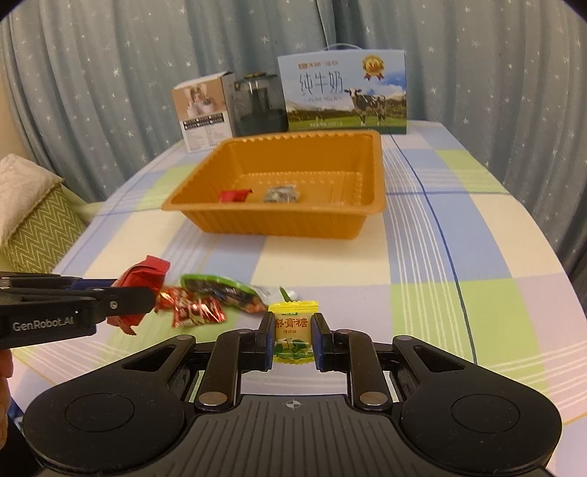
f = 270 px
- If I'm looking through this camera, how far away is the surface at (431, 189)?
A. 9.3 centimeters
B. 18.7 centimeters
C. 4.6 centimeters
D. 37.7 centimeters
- D.
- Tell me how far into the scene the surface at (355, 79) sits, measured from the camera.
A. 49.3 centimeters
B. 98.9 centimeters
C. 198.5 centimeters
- A.
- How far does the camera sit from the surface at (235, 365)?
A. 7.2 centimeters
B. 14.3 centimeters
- A.
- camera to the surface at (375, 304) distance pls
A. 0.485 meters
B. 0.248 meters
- B.
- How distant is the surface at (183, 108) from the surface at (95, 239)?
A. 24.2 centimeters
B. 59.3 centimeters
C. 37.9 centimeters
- C.
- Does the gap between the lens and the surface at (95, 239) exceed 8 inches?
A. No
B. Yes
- B.
